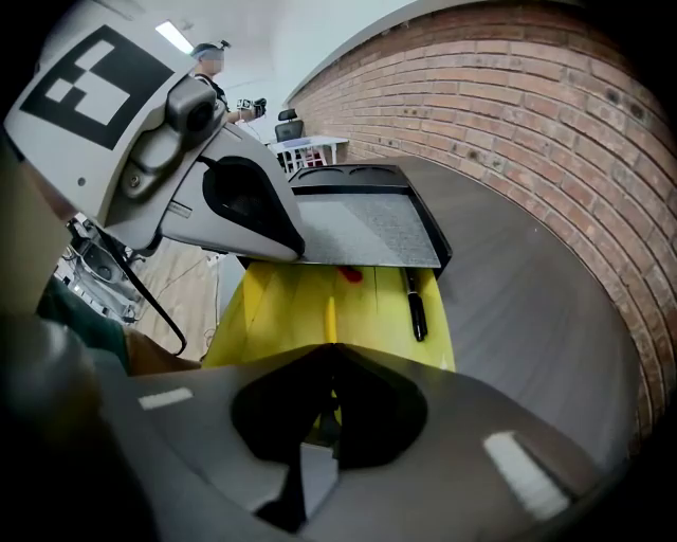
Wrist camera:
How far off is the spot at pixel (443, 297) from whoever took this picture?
Roughly 17.5 cm.

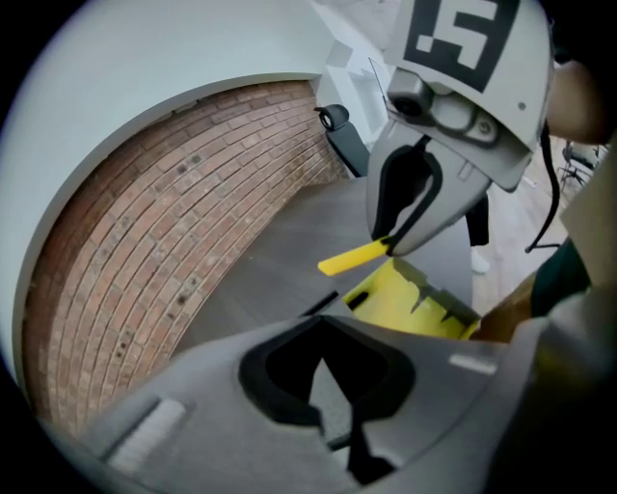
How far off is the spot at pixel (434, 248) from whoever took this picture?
Roughly 28.0 cm.

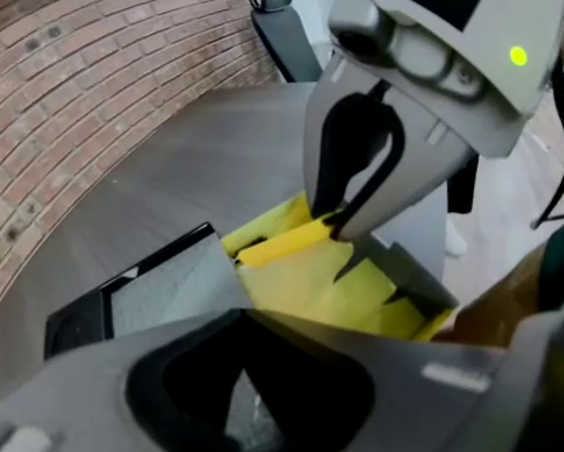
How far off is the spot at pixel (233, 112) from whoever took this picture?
Roughly 53.1 cm.

